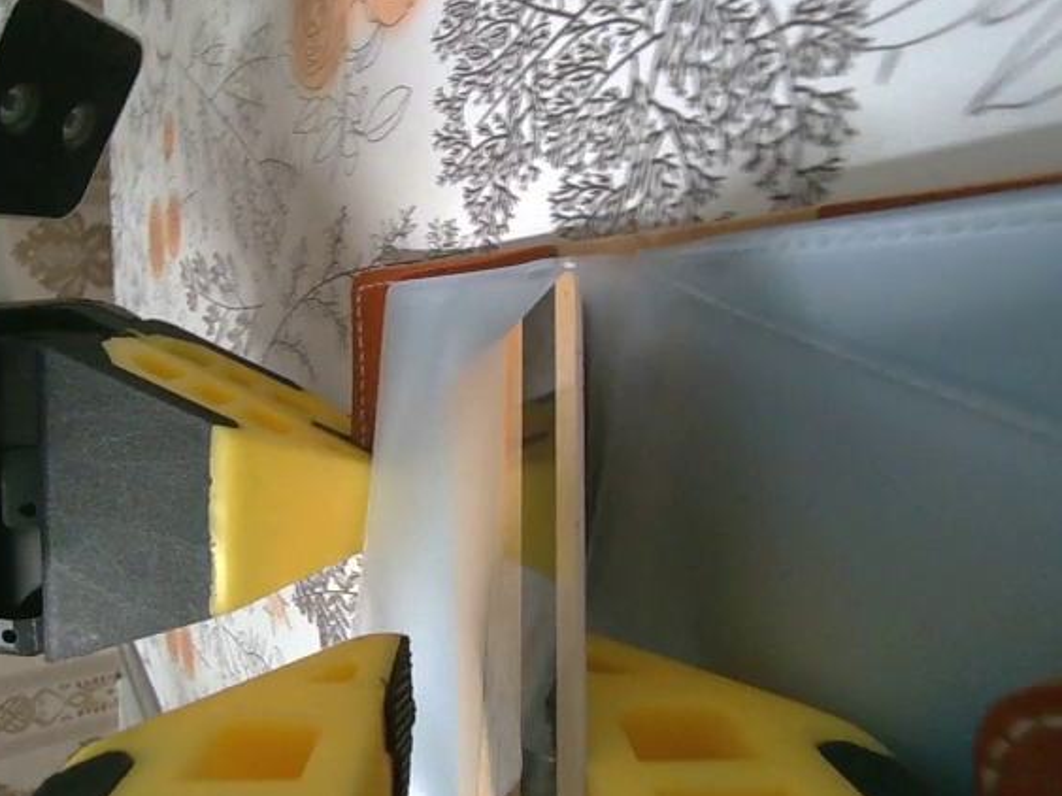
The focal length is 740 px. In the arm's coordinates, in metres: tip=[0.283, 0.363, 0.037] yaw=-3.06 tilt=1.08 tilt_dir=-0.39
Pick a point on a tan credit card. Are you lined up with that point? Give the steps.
Tan credit card: pixel (568, 498)
Spot straight below the gripper: (585, 635)
Gap right in the image ≈ 0.019 m, after correcting for the viewing angle (in raw pixels, the point is left of the landing spot)
Gap up in the image ≈ 0.025 m
Image right, in the arm's axes = (cos(yaw), sin(yaw)) = (cos(-3.06), sin(-3.06)) = (-0.997, -0.082)
Image up, in the arm's axes = (-sin(yaw), cos(yaw)) = (0.082, -0.997)
Move = gap right × image right + gap up × image up = 0.019 × (-0.997, -0.082) + 0.025 × (0.082, -0.997) = (-0.017, -0.026) m
New position = tip + move = (0.283, 0.363) + (-0.017, -0.026) = (0.266, 0.337) m
Distance to move = √((-0.017)² + (-0.026)²) = 0.031 m
Lined up (within 0.02 m)? 0.031 ≥ 0.02, so no
